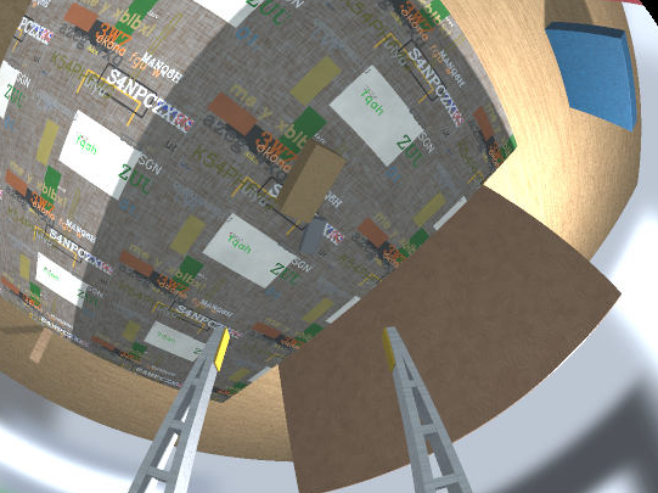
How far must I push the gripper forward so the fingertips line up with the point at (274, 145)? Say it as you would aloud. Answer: Twenty-seven centimetres
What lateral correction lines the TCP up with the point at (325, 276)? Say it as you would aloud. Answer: Three centimetres to the right
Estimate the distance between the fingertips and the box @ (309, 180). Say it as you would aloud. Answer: Twenty-three centimetres
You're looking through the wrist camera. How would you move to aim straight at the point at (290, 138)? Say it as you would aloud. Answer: Three centimetres to the left / five centimetres up
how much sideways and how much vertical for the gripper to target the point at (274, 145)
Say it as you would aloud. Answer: Five centimetres to the left / four centimetres up
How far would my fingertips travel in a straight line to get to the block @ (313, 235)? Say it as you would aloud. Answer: Twenty-nine centimetres
